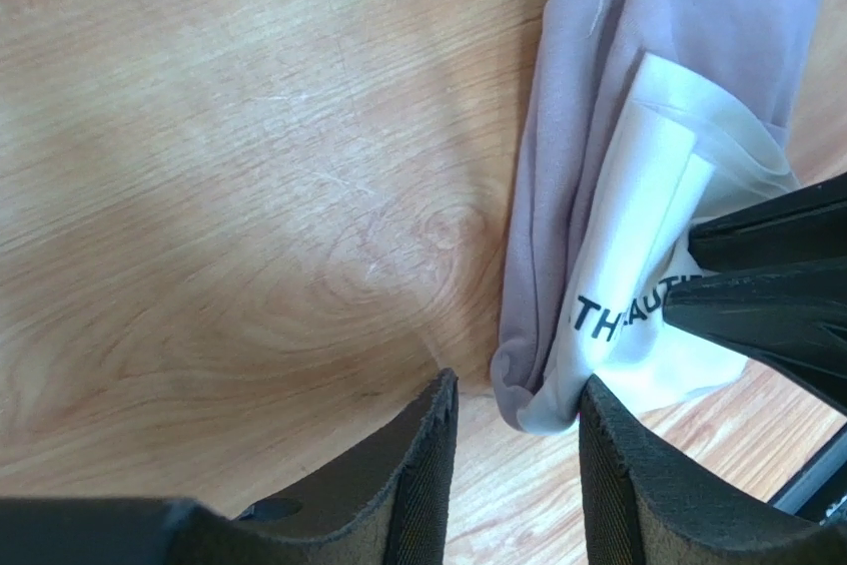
<question>Distance between end-effector fingertips and the cloth at pixel [705, 2] in cm? Roughly is fine.</question>
<answer>About 11cm.</answer>
